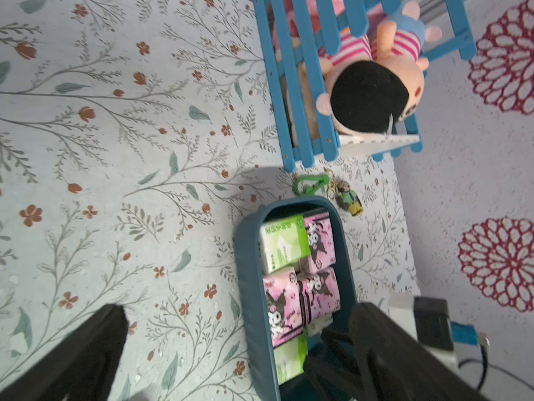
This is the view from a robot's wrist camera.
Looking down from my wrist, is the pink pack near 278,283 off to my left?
Nope
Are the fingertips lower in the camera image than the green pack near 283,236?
Yep
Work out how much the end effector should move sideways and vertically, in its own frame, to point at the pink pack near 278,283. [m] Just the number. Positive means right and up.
0.040, -0.152
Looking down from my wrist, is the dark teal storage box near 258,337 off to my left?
Nope
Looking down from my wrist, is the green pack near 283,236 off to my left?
Nope
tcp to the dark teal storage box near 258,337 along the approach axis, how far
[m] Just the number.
0.115
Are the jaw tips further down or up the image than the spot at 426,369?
Up
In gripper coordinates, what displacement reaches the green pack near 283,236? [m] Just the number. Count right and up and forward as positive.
0.048, -0.117, 0.183
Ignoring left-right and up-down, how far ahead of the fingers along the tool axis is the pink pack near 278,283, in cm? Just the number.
14.7
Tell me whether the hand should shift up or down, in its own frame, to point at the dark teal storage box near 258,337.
down
